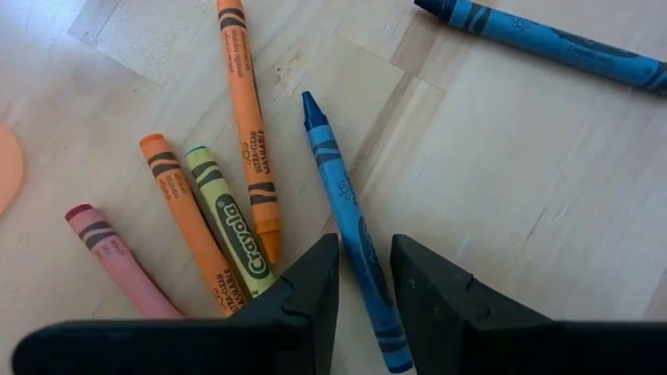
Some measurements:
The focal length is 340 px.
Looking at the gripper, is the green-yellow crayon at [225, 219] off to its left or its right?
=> left
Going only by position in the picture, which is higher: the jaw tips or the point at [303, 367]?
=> the jaw tips
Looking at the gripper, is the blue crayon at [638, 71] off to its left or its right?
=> right
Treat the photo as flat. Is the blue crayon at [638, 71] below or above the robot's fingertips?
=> above
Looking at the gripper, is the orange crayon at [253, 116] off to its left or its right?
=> left
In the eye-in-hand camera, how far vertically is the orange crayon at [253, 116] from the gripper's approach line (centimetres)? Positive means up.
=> 4.1
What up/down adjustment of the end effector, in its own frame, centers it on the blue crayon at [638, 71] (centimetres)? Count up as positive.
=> 5.5
